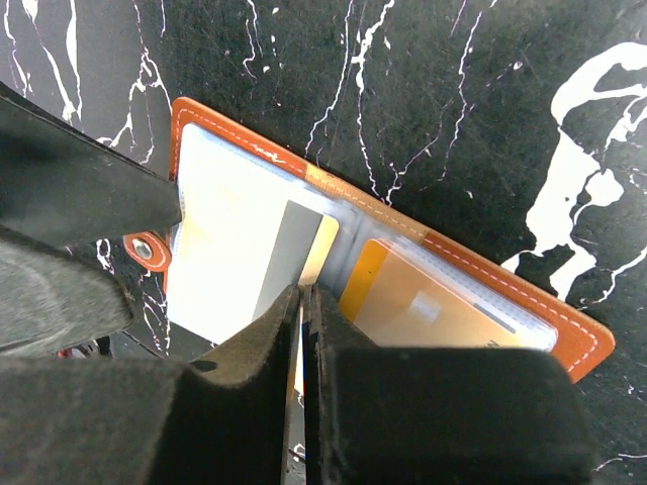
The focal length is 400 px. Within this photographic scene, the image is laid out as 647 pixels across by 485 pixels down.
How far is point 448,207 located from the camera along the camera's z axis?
11.5 centimetres

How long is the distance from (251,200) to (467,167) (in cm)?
7.1

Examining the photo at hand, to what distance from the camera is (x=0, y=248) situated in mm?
71

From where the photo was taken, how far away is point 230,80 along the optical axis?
13.4 cm

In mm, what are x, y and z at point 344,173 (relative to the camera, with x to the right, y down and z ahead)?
(6, -23, 128)

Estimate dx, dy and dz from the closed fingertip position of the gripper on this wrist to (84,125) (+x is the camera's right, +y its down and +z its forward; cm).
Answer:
(-10.6, -7.4, 3.7)

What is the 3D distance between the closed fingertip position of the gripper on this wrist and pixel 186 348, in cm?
11.3

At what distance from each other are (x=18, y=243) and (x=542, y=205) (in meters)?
0.117

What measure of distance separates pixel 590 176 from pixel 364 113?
6.1 centimetres

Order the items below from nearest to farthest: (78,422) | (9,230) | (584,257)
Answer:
(78,422)
(9,230)
(584,257)

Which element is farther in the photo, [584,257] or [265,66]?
[265,66]

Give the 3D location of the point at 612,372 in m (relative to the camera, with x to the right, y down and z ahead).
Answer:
(0.082, 0.036, 0.111)

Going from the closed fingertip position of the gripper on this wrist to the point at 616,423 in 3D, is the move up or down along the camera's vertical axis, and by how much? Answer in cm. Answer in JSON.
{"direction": "down", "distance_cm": 3.6}

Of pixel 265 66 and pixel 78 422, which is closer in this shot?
pixel 78 422

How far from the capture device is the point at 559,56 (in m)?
0.088

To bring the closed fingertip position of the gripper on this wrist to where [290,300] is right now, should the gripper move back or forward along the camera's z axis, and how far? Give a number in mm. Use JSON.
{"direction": "back", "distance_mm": 22}

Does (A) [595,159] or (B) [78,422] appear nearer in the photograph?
(B) [78,422]

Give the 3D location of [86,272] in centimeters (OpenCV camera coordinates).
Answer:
(-4.6, 0.5, 7.7)

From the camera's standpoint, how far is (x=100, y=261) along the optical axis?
0.234m

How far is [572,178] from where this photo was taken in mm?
96

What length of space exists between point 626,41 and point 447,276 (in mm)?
66

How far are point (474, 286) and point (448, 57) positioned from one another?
6.2 centimetres

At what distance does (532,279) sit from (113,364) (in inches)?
4.31

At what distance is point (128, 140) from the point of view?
6.88 inches

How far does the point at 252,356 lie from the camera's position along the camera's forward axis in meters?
0.082

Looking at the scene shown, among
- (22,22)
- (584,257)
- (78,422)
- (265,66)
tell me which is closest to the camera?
(78,422)

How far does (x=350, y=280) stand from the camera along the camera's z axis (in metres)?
0.133
